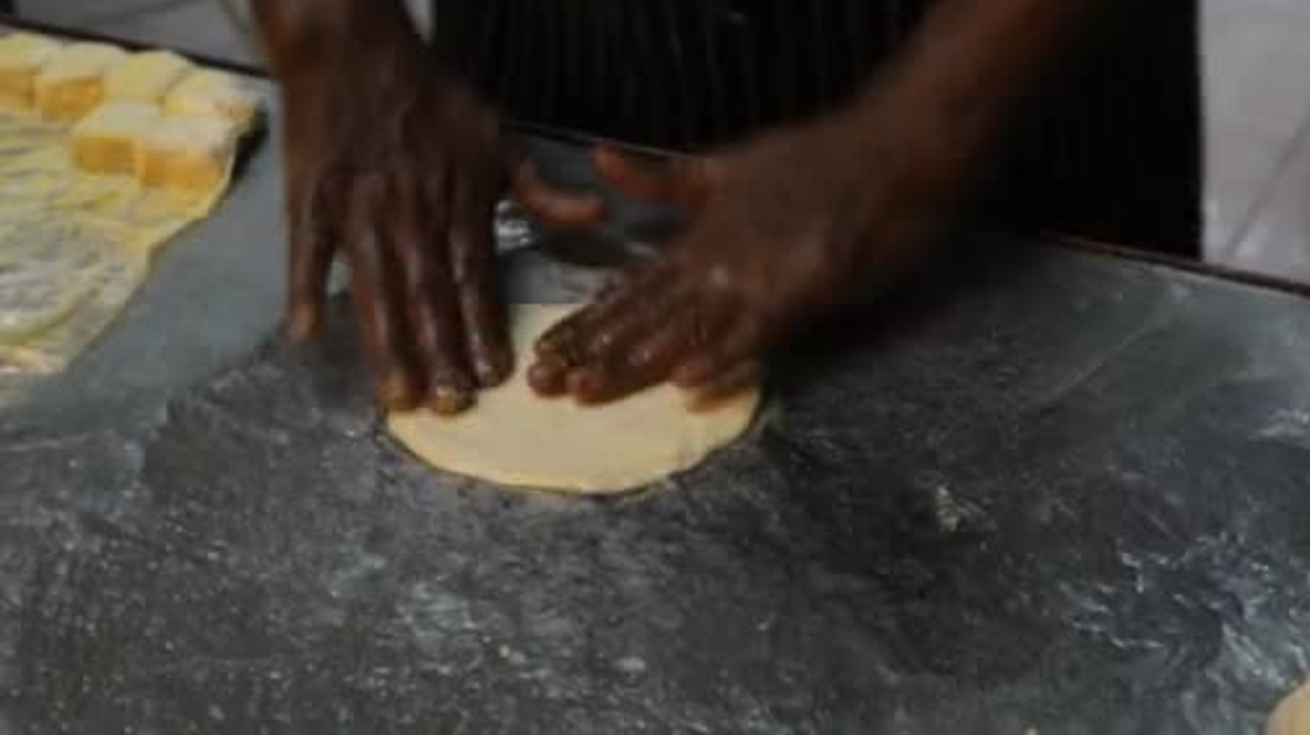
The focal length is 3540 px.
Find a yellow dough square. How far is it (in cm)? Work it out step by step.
Position in the image: (188, 151)
Edges: (139, 167), (235, 138)
Apparent size = sqrt((235 - 139)^2 + (167 - 138)^2) = 100 px
Real size ≈ 4.5 cm
Distance from the camera = focal length * real size / apparent size = 3540 * 4.5 / 100 = 159.3 cm
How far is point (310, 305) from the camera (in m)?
1.494
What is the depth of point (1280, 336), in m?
1.465
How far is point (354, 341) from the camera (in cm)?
150.7
